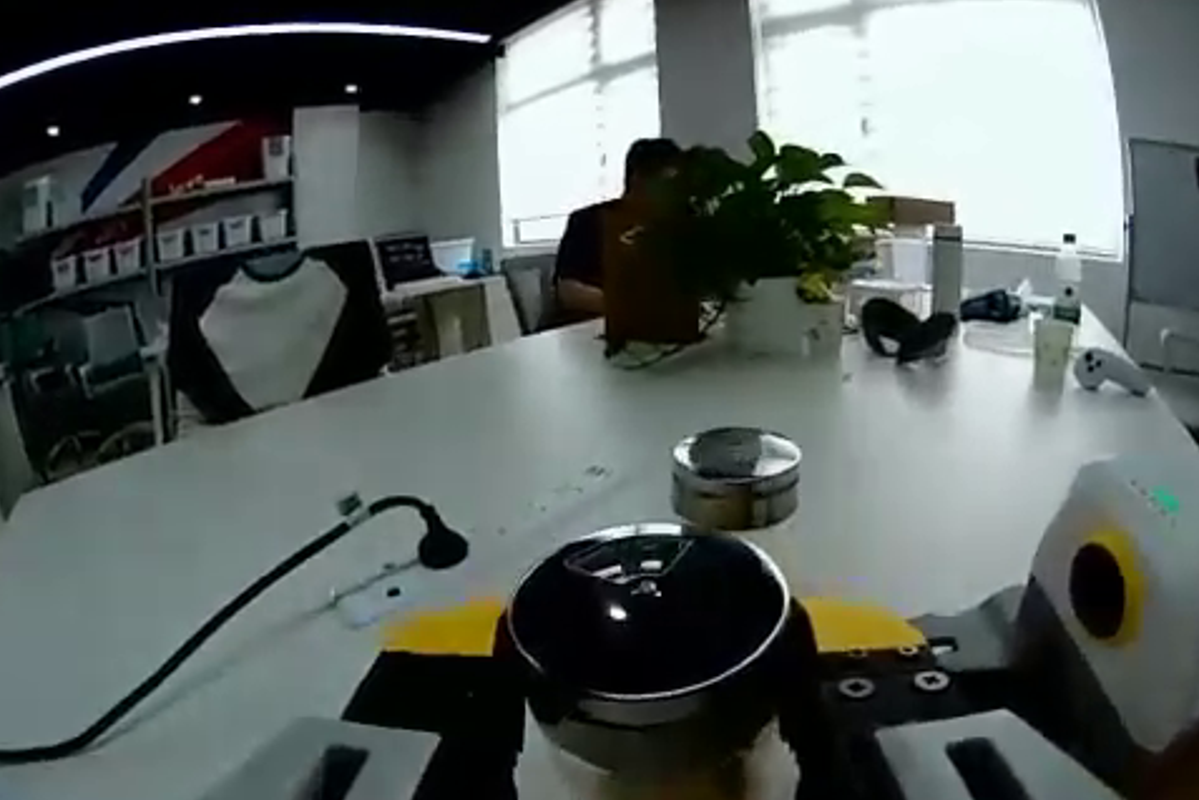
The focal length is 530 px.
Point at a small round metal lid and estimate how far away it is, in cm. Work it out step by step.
Position in the image: (732, 456)
Edge pixels: (674, 450), (796, 465)
Size in the image = √((796 − 674)² + (465 − 450)²) = 123 px
Physical size ≈ 5.2 cm
Distance = focal length × physical size / size in the image = 530 × 5.2 / 123 = 22.4 cm
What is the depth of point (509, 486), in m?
0.46
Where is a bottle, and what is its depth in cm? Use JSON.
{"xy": [1069, 262], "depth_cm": 82.3}
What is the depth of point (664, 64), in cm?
267.9
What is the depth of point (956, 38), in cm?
172.2
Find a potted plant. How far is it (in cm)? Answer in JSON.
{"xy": [755, 235], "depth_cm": 80.8}
